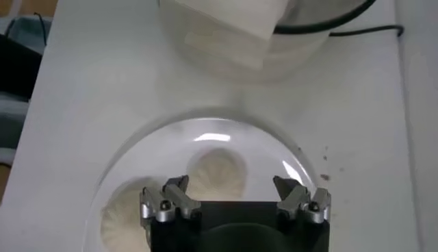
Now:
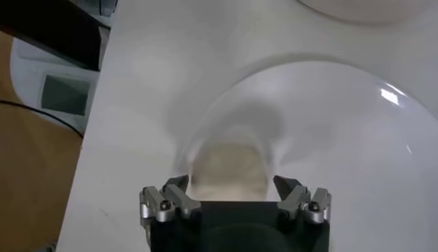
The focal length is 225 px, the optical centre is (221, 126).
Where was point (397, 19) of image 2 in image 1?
[275, 76]
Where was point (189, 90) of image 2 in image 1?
[105, 143]
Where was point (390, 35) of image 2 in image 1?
[270, 89]
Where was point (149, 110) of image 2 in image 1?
[69, 163]
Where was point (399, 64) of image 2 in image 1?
[277, 112]
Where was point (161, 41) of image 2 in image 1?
[79, 101]
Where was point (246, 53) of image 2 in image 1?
[155, 109]
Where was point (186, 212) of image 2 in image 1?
on the gripper
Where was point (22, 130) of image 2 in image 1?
out of view
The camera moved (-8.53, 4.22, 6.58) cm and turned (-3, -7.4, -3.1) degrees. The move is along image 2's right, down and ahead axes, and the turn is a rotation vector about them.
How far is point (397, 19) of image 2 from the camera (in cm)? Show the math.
In image 1: (275, 76)
Lens distortion: small
With the camera's turn undone = (275, 76) rotated by (3, 7.4, 3.1) degrees = (311, 65)
Parallax in x = 311 - 397 = -86 px
Pixels from centre = 311 - 221 = 90 px
Depth = (focal length * move right - pixels from centre * move ahead) / parallax = (225 * (-8.53) - 90 * 6.58) / (-86) = (-1919.25 - 592.2) / (-86) = -2511.45 / (-86) = 29.2 cm
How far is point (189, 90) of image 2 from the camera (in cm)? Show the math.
In image 1: (105, 143)
Lens distortion: small
With the camera's turn undone = (105, 143) rotated by (3, 7.4, 3.1) degrees = (139, 125)
Parallax in x = 139 - 189 = -50 px
Pixels from centre = 139 - 221 = -82 px
Depth = (focal length * move right - pixels from centre * move ahead) / parallax = (225 * (-8.53) - (-82) * 6.58) / (-50) = (-1919.25 - (-539.56)) / (-50) = -1379.69 / (-50) = 27.6 cm
